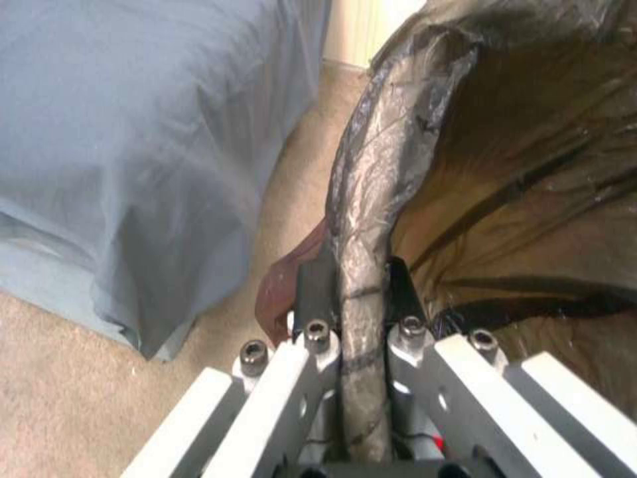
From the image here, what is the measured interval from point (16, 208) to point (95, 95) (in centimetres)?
10.8

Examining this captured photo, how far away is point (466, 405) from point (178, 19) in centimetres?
34.8

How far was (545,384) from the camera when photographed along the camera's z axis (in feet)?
0.245

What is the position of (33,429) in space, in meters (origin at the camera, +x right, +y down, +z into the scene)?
(-0.359, 0.176, 0.410)

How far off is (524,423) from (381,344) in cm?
4.2

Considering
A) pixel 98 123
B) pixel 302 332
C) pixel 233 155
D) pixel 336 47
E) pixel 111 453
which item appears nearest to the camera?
pixel 302 332

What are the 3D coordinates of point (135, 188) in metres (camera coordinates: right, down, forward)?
(-0.141, -0.032, 0.251)

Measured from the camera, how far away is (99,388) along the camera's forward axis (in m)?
0.443

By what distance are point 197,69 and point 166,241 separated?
0.117 metres

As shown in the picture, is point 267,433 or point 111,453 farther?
point 111,453

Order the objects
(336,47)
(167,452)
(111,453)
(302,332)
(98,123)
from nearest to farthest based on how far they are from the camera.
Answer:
(167,452) → (302,332) → (98,123) → (111,453) → (336,47)

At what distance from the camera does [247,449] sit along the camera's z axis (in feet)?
0.221

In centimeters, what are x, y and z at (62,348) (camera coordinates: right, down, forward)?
(-37.2, 11.5, 47.1)

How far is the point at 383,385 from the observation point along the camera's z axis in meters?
0.098

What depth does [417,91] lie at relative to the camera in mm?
109

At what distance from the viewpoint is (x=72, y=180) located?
25.1cm

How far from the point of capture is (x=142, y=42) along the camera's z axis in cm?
28.2

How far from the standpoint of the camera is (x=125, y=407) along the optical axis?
1.414 ft

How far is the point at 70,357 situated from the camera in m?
0.465

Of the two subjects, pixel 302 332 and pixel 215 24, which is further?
pixel 215 24

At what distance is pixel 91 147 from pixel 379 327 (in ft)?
0.806

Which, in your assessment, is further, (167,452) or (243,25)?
(243,25)

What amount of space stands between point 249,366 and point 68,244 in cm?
29.3
